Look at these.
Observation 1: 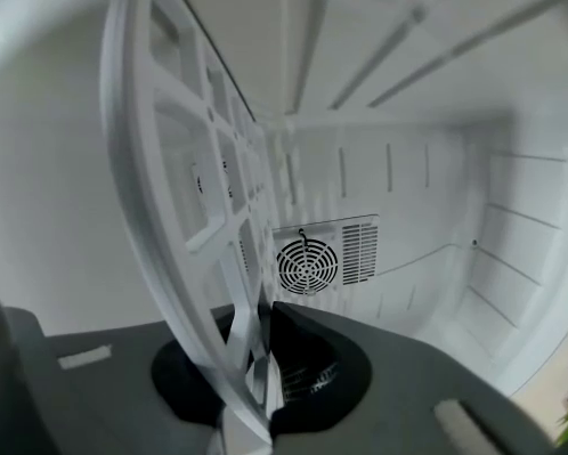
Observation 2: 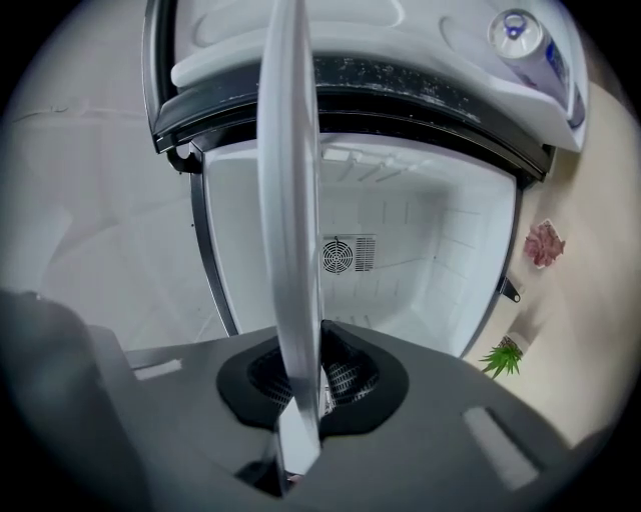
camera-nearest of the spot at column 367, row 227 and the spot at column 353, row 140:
spot at column 353, row 140
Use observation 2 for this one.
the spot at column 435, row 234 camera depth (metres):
0.348
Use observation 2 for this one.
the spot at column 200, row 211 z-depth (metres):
0.139
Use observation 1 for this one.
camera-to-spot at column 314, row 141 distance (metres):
0.178
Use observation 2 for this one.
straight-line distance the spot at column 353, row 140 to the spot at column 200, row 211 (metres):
0.174
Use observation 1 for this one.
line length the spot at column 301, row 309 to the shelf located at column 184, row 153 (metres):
0.208
